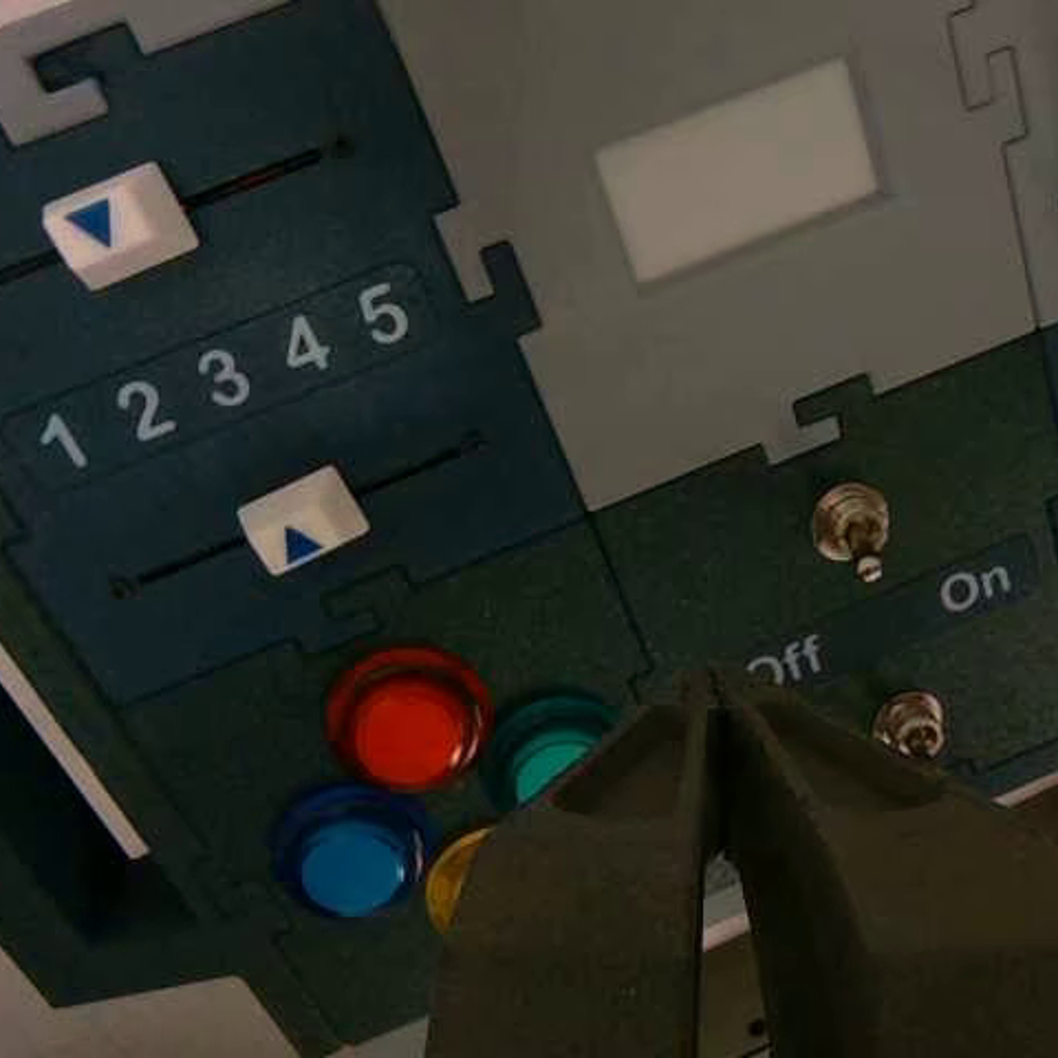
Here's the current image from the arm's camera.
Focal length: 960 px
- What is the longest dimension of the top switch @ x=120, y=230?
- 1.9 centimeters.
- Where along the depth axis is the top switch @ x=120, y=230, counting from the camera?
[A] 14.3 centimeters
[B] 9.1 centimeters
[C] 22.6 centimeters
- A
